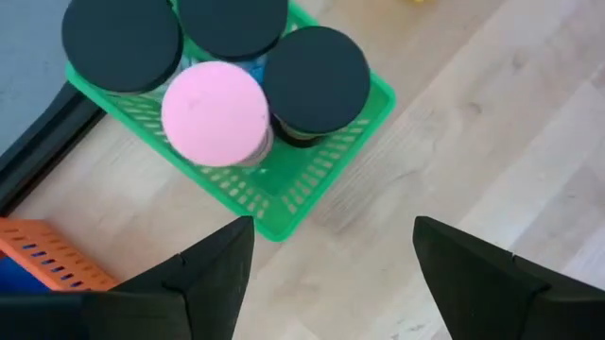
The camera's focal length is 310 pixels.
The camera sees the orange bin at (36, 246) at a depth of 19.0 centimetres.
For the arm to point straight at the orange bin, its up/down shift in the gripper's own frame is 5.3 centimetres down.
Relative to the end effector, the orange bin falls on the left.
